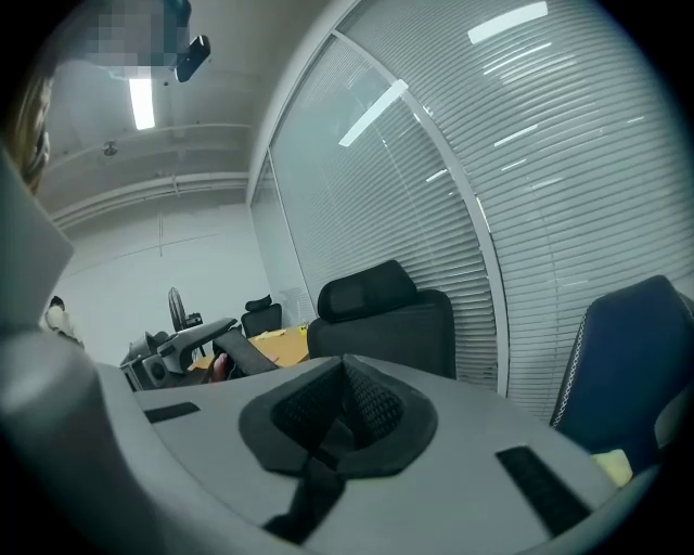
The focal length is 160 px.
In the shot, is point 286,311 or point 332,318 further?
point 286,311

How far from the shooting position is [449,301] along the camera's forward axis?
0.455 metres

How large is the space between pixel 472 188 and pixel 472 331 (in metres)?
0.444

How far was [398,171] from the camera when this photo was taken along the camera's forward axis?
521mm

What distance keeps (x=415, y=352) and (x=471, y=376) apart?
11.71 inches

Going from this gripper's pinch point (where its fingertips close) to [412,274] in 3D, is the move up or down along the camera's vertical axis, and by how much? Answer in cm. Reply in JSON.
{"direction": "up", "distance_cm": 4.7}

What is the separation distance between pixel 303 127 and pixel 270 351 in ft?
4.600

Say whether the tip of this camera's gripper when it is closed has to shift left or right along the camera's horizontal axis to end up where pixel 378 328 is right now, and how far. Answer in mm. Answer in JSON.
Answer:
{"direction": "right", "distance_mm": 113}

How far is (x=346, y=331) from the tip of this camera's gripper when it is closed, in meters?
0.497

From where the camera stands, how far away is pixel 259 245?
2034 mm

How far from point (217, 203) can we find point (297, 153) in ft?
6.480

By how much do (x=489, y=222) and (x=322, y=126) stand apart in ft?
3.059

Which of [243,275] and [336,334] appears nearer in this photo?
[336,334]

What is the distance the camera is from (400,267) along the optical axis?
0.515m

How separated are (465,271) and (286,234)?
1.246 metres

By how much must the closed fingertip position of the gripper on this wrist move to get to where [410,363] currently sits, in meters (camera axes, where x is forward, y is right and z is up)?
(0.331, 0.196, -0.219)

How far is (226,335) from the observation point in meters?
0.179

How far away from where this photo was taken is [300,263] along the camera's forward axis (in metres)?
1.213

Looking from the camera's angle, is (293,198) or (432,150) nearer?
(432,150)

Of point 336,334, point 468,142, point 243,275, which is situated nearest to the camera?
point 468,142

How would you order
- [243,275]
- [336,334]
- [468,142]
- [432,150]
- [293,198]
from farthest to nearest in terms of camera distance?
[243,275] > [293,198] > [336,334] > [432,150] > [468,142]

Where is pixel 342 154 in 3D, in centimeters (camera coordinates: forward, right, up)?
(68.2, -2.6, 56.9)

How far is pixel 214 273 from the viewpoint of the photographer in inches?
71.80

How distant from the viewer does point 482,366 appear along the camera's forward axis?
1.421 ft

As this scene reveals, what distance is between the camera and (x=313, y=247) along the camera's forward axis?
3.397 ft

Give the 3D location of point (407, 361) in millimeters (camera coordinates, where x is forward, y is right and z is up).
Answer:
(445, 181, -268)

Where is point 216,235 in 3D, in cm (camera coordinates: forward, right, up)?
(192.1, -185.4, 53.0)
